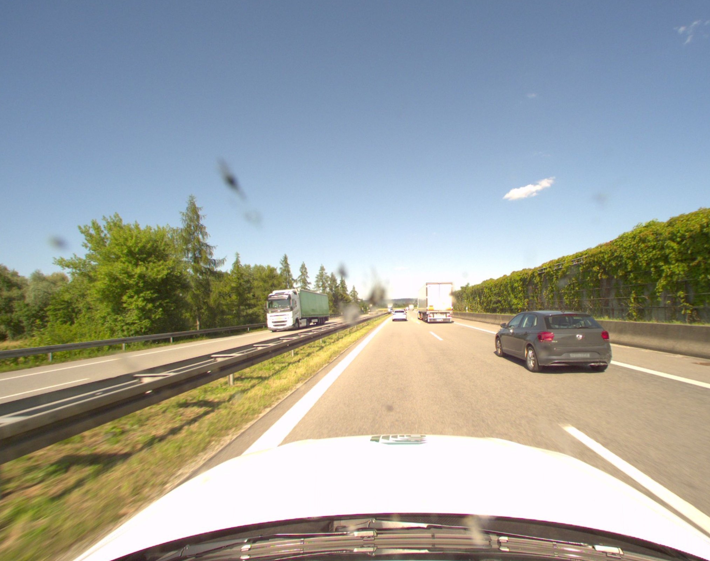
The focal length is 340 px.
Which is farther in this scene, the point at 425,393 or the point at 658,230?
the point at 658,230

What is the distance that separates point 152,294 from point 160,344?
3.46 meters

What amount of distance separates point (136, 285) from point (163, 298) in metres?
1.77

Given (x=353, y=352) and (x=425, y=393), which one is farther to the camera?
(x=353, y=352)

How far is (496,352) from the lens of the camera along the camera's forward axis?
1074 centimetres

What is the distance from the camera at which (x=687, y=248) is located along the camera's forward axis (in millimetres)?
11069

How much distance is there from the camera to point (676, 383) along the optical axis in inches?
223

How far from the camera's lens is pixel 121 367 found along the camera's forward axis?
12.5m

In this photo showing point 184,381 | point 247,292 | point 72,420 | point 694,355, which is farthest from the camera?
point 247,292

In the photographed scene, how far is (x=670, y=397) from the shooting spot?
4.80 meters

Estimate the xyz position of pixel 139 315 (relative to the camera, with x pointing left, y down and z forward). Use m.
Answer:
(14.28, 2.42, 24.62)

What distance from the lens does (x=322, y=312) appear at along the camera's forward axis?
43.7 m

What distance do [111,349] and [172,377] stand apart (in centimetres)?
2139

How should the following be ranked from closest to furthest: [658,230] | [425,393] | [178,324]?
[425,393], [658,230], [178,324]

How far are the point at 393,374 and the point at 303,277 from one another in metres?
66.8

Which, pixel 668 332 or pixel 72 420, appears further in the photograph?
pixel 668 332

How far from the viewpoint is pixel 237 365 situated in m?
6.49

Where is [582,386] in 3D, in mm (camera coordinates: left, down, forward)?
(-4209, 1935, 5733)

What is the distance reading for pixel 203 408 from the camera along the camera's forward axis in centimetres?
545

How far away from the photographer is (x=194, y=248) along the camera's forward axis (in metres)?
33.7

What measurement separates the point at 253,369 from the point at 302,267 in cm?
6554

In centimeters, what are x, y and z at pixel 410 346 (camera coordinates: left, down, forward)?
(-226, 262, 1322)

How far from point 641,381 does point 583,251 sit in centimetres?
1436
